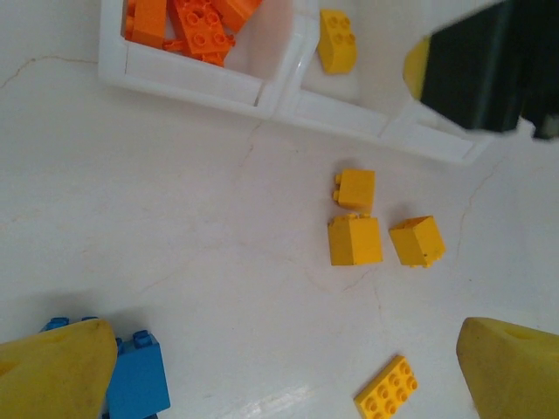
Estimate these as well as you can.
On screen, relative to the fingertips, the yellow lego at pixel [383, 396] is lower.
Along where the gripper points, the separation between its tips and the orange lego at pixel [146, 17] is 188 millimetres.
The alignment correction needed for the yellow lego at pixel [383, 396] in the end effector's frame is 88 millimetres right and 206 millimetres down.
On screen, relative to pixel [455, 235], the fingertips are lower.
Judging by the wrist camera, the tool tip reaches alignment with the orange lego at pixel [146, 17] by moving up.
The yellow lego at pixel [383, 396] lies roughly 259 millimetres from the fingertips.
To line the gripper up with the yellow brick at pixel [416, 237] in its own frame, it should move 123 millimetres right and 89 millimetres down.
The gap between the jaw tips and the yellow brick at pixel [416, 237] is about 256 millimetres.
